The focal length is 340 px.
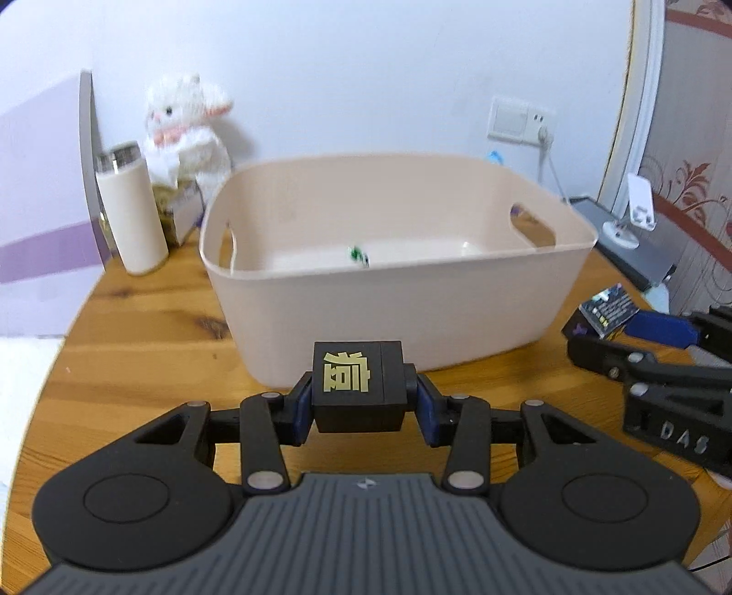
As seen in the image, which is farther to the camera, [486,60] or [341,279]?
[486,60]

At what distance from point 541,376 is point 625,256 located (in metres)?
0.472

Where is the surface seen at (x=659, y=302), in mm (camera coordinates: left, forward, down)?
(-609, 515, 12)

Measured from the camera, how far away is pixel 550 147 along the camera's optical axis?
638mm

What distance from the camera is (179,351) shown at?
0.270 m

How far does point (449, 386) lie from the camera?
258mm

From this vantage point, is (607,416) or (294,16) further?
(294,16)

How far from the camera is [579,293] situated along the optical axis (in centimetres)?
36.2

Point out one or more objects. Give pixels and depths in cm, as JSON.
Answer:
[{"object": "plush lamb", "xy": [188, 133], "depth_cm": 41.8}, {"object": "beige bin", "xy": [467, 302], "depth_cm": 20.9}, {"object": "gold character", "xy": [358, 385], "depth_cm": 12.8}, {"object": "white flask", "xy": [131, 211], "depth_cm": 30.7}]

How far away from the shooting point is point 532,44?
48.7cm

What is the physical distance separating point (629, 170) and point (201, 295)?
3.255 ft

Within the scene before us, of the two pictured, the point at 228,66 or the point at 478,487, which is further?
the point at 228,66

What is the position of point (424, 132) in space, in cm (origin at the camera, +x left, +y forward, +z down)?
(-11.2, 59.8, -31.7)

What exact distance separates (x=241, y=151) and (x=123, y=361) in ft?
1.477

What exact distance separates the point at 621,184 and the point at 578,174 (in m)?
0.155

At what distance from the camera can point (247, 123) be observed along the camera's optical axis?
0.529 meters

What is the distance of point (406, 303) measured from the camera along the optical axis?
19.7 centimetres

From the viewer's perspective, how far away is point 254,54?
0.449 m
